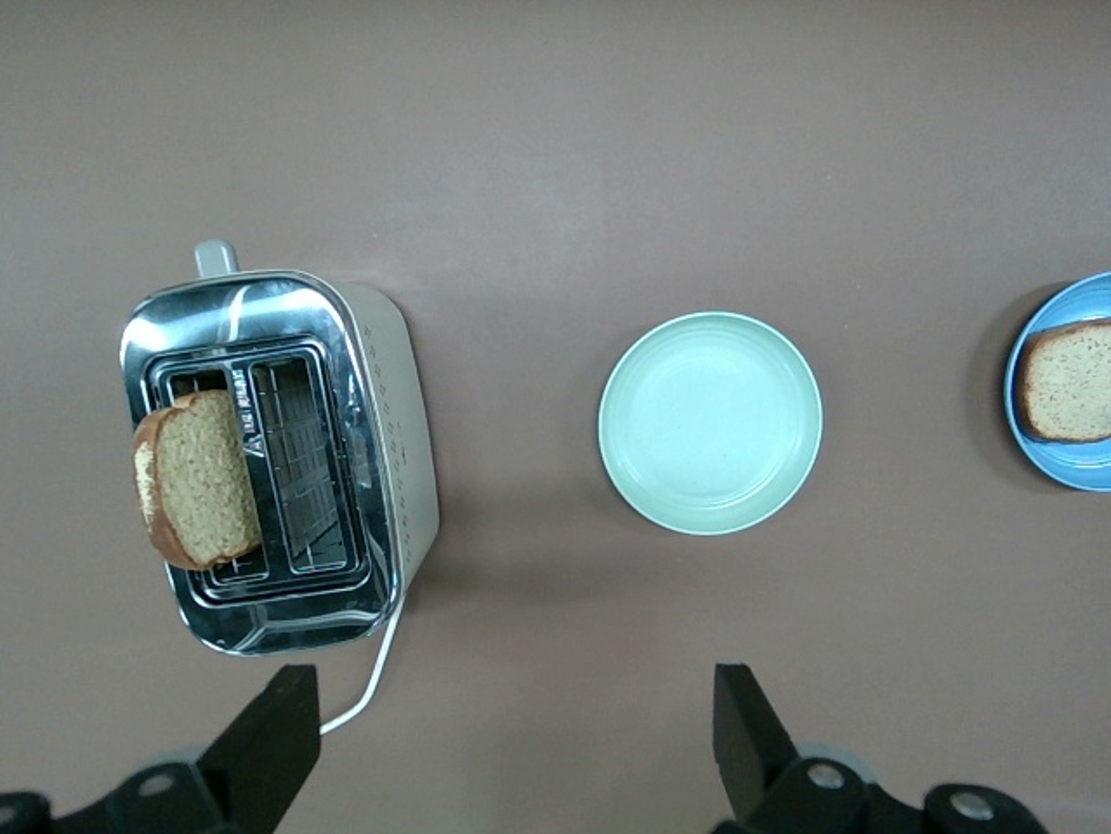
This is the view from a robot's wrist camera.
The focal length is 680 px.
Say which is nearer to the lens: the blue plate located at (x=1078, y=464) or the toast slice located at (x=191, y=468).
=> Should be the toast slice.
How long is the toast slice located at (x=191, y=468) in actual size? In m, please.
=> I'd put the toast slice located at (x=191, y=468) at 0.104 meters.
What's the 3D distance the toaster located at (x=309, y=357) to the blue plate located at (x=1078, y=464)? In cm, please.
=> Around 66.9 centimeters.
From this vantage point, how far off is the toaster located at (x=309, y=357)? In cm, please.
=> 41.8 centimeters from the camera.
